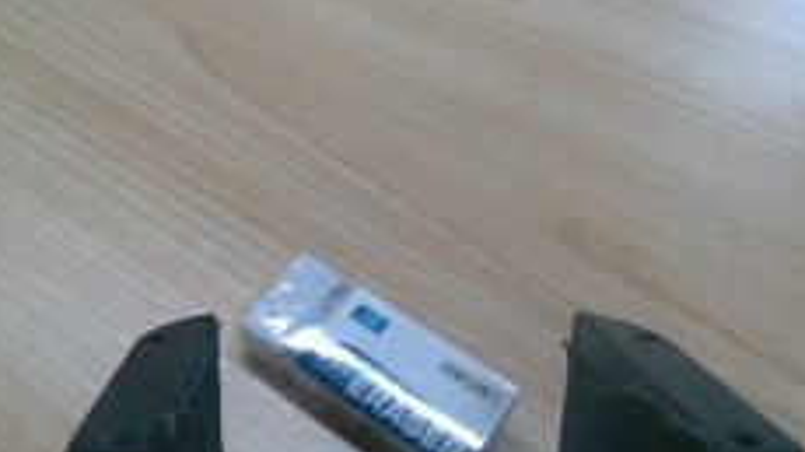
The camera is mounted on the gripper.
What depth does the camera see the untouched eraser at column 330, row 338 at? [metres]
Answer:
0.120 metres
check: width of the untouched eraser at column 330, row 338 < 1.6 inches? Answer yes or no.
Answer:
Yes
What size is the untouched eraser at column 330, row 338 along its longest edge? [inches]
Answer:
1.7 inches
